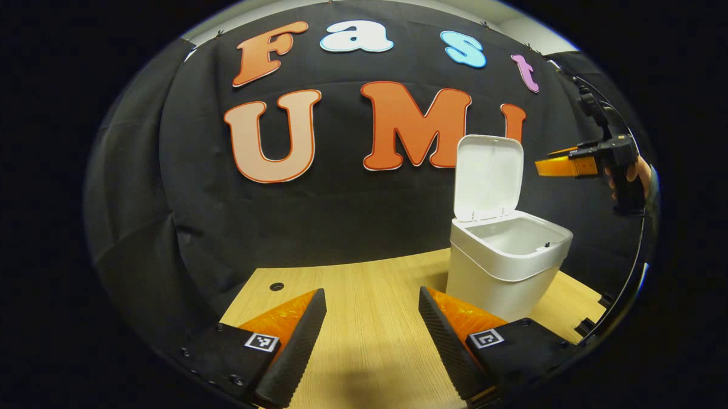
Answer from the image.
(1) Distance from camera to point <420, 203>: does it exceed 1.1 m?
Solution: no
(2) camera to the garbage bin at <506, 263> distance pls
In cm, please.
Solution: Looks like 20.0 cm.
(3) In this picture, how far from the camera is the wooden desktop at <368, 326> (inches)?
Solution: Around 17.2 in.
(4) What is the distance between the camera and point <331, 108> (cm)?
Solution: Around 47.9 cm.
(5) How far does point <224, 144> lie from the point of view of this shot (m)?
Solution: It's about 0.471 m away.
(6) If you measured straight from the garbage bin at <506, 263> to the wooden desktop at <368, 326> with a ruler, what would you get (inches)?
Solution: They're about 16.5 in apart.
